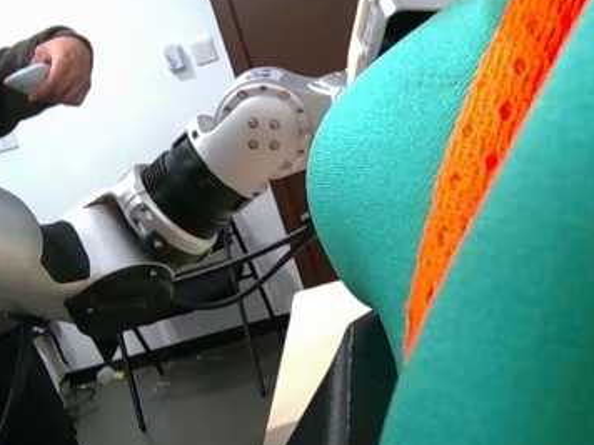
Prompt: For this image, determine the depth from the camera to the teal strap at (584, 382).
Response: Around 4.9 cm.

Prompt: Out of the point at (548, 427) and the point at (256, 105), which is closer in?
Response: The point at (548, 427).

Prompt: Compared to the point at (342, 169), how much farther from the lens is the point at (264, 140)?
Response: Around 28.0 cm.

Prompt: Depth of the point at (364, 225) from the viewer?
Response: Around 8.4 cm.

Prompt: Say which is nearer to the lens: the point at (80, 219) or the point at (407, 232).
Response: The point at (407, 232).

